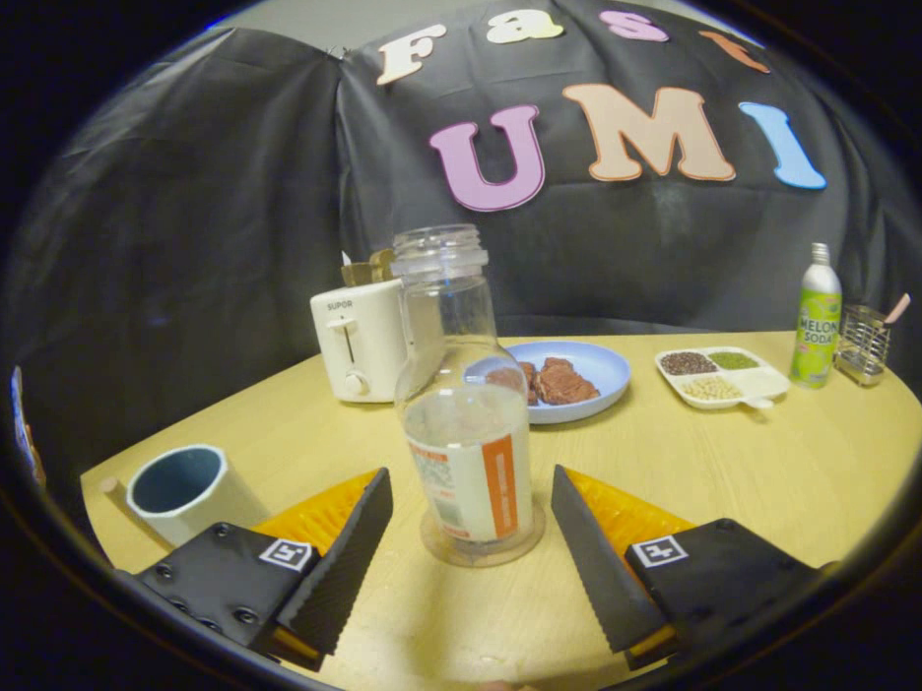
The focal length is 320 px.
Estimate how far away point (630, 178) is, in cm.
54.3
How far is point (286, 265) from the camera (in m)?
0.759
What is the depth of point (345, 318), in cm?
37.6
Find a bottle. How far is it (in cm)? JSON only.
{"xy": [460, 404], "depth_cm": 12.3}
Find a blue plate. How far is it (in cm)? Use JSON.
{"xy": [601, 364], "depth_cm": 38.2}
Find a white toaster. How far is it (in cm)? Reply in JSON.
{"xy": [356, 313], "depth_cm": 37.2}
